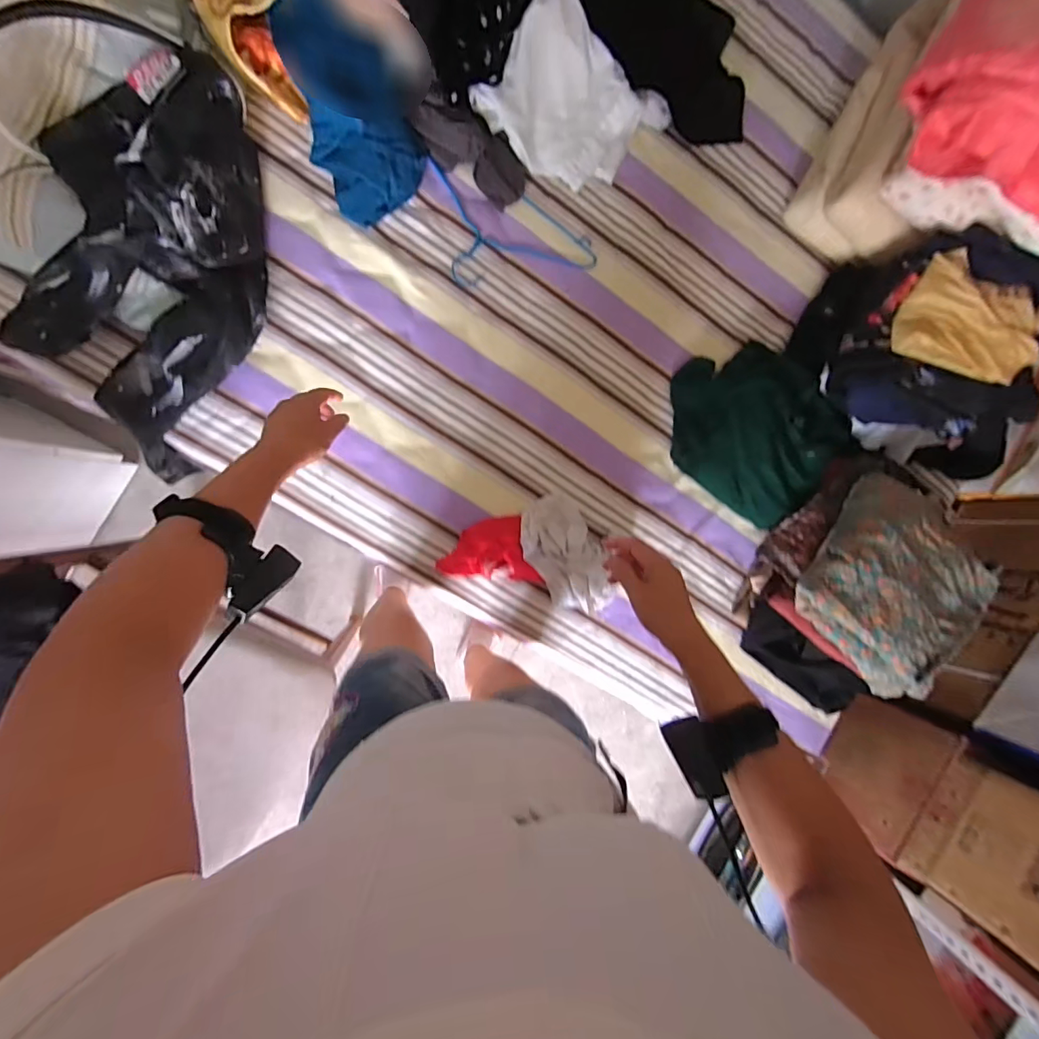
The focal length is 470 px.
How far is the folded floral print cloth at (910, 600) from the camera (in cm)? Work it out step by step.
Opposite edges: (941, 505), (834, 647)
Actual span ~ 32.0 cm
Span in the image = sqrt((941 - 834)**2 + (647 - 505)**2) = 178 px
Depth = focal length * actual span / span in the image = 470 * 32.0 / 178 = 84.5 cm
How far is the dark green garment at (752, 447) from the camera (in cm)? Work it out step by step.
Opposite edges: (681, 365), (816, 493)
Actual span ~ 37.2 cm
Span in the image = sqrt((816 - 681)**2 + (493 - 365)**2) = 186 px
Depth = focal length * actual span / span in the image = 470 * 37.2 / 186 = 94.0 cm
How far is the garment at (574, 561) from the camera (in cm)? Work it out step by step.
Opposite edges: (530, 503), (601, 609)
Actual span ~ 24.7 cm
Span in the image = sqrt((601 - 530)**2 + (609 - 503)**2) = 128 px
Depth = focal length * actual span / span in the image = 470 * 24.7 / 128 = 90.7 cm
